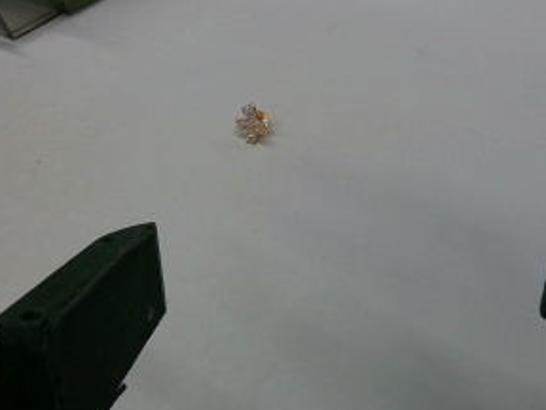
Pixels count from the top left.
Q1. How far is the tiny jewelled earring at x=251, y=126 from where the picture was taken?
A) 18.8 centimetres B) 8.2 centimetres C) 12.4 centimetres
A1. A

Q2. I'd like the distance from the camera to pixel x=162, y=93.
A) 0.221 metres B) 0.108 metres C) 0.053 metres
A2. A

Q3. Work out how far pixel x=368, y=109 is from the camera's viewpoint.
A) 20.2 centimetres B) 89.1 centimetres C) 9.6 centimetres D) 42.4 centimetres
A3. A

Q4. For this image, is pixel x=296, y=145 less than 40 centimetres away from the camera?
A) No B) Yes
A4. B

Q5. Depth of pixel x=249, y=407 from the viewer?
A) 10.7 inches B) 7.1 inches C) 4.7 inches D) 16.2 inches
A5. C

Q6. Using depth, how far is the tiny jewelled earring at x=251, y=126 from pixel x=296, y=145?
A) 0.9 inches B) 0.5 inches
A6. A

